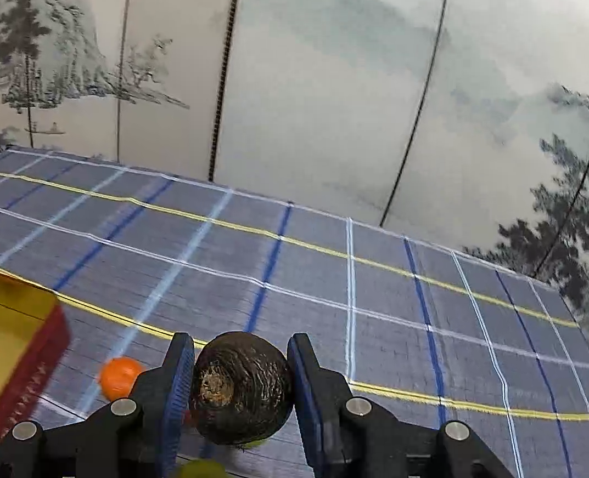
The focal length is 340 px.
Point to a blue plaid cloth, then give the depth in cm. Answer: (353,301), 39.9 cm
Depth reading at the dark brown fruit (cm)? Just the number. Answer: 9.7
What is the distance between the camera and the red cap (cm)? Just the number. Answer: Red cap not visible.
